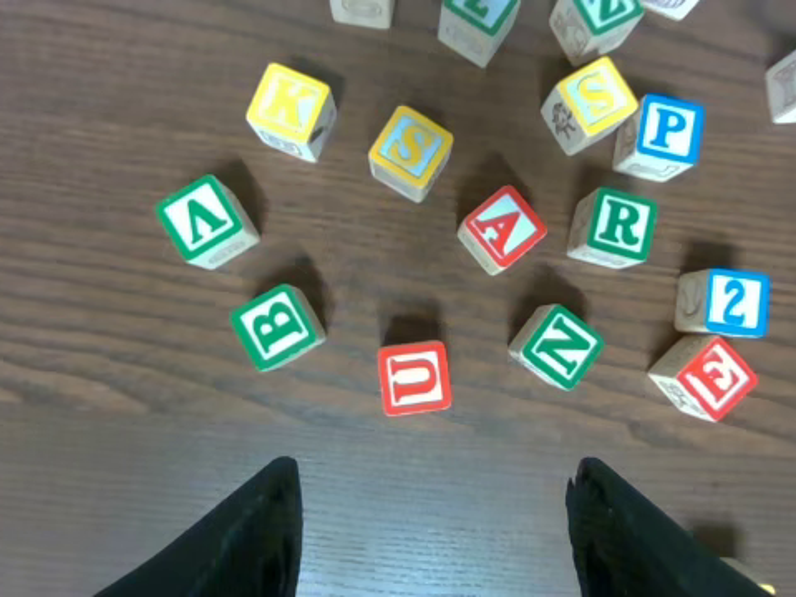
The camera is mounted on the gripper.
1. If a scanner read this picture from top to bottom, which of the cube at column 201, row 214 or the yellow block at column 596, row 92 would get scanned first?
the yellow block
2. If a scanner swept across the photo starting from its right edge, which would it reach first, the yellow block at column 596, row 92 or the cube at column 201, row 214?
the yellow block
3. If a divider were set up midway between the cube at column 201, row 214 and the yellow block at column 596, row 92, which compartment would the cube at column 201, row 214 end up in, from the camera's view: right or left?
left
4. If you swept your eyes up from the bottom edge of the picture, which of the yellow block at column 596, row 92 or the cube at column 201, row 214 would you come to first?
the cube
